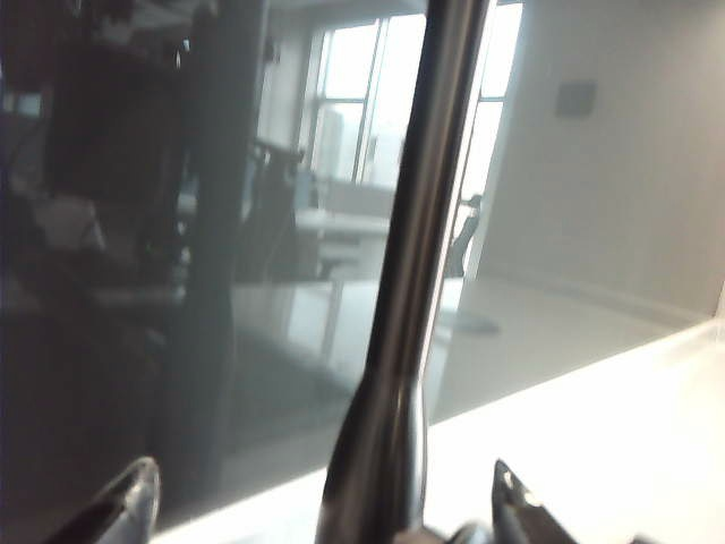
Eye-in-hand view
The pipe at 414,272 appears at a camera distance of 7 in.
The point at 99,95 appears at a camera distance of 7 in.
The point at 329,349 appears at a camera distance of 11 in.
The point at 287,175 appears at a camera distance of 9 in.
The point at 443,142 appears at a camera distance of 7 in.
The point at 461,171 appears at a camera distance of 7 in.
